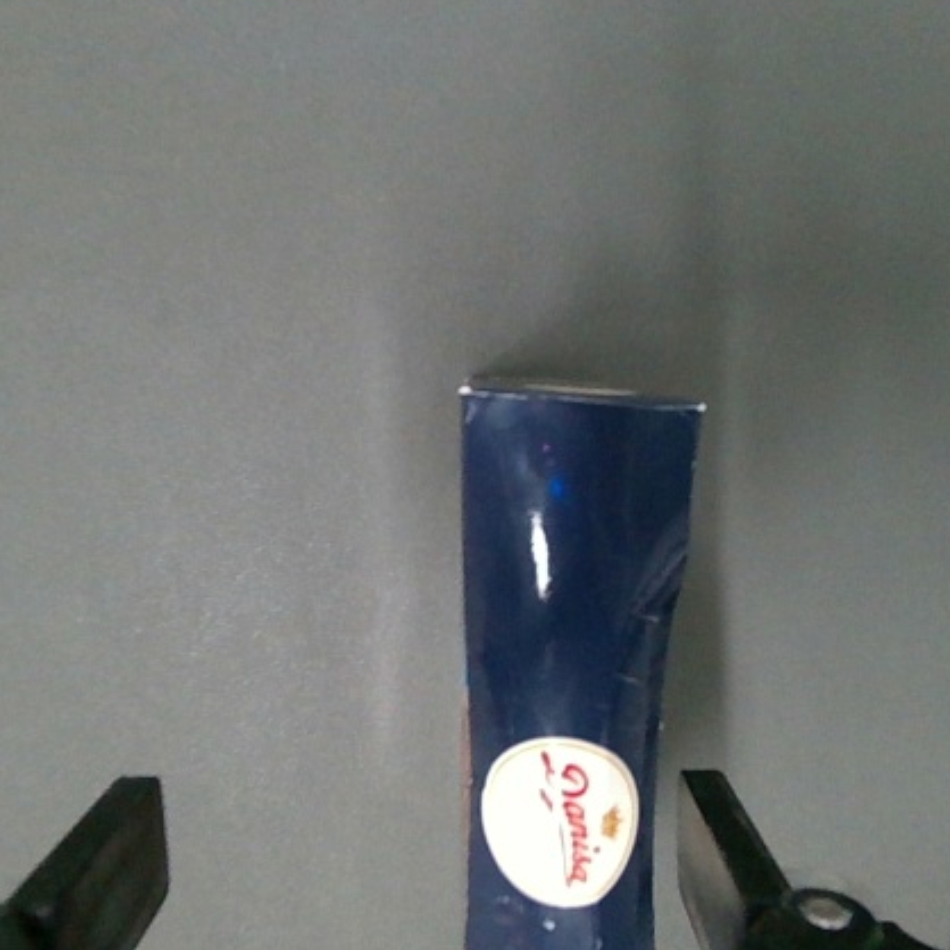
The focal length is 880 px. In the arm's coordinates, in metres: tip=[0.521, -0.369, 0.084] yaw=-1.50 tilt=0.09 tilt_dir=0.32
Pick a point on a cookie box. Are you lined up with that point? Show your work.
Cookie box: at (576, 730)
Spot straight below the gripper: (442, 648)
Gap right in the image ≈ 0.030 m
Gap up in the image ≈ 0.010 m (as if seen from straight overhead; perspective puts the point's pixel below the landing spot)
Image right, in the arm's axes = (cos(yaw), sin(yaw)) = (cos(-1.50), sin(-1.50)) = (0.071, -0.997)
Image up, in the arm's axes = (-sin(yaw), cos(yaw)) = (0.997, 0.071)
Move = gap right × image right + gap up × image up = 0.030 × (0.071, -0.997) + 0.010 × (0.997, 0.071) = (0.012, -0.029) m
Target = tip + move = (0.521, -0.369) + (0.012, -0.029) = (0.533, -0.398) m
Distance to move = √(0.012² + (-0.029)²) = 0.031 m
Lined up (within 0.02 m)? 0.031 ≥ 0.02, so no
